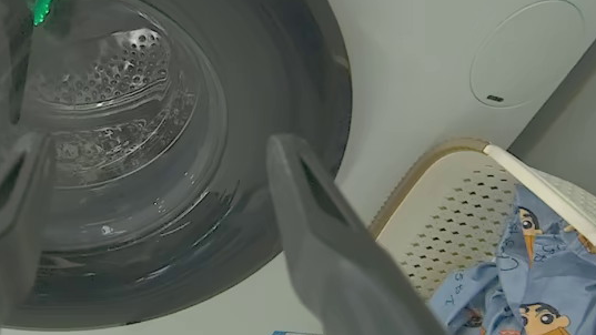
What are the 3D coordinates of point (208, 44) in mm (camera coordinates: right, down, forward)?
(-63, -87, 385)

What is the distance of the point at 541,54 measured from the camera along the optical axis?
0.519m

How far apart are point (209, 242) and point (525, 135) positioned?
1.060 feet

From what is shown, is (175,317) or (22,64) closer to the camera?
(22,64)

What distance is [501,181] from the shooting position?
0.530m

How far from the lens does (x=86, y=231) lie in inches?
19.66

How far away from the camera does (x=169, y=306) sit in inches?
21.03

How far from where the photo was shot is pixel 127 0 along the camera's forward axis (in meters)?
0.361

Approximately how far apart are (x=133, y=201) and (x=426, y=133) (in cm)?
26.9

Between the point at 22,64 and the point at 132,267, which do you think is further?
the point at 132,267

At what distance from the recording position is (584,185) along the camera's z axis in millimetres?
556

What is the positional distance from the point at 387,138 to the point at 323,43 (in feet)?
0.505

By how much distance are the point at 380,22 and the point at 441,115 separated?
4.73 inches

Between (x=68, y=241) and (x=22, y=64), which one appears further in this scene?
(x=68, y=241)

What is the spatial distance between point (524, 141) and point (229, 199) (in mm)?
295

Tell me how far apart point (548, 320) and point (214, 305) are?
0.983 ft

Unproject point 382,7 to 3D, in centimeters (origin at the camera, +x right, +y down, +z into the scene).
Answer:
(6.1, -12.0, 43.2)

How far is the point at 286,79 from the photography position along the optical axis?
409 mm

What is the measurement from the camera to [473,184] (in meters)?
0.535

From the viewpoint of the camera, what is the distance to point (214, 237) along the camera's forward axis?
51.0 centimetres

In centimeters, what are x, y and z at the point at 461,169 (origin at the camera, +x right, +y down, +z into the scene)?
(12.9, -0.1, 51.6)
